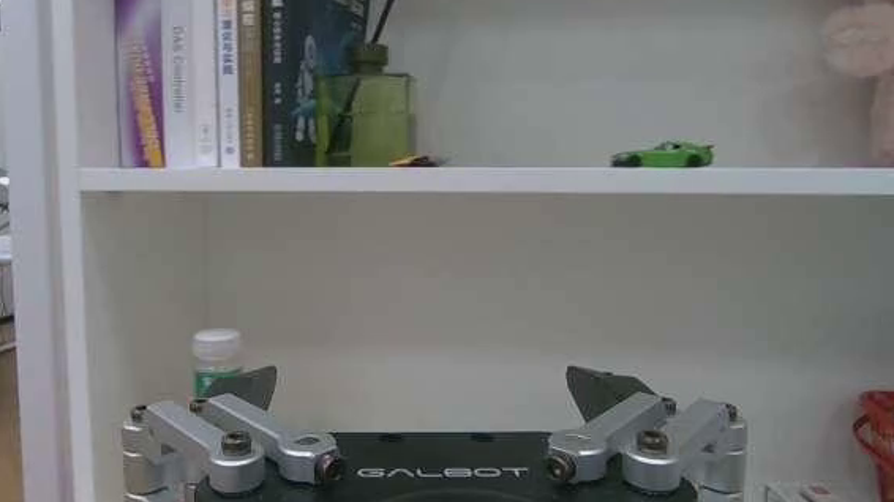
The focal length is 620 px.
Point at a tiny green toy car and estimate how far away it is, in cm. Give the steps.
Position in the image: (675, 152)
Edge pixels: (618, 153), (713, 153)
Apparent size = 713 − 618 = 95 px
True size ≈ 7.7 cm
Distance = focal length × true size / apparent size = 620 × 7.7 / 95 = 50.3 cm
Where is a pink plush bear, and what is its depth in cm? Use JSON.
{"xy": [860, 30], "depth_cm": 53.4}
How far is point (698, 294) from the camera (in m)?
0.677
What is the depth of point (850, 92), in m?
0.638
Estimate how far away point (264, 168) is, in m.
0.533
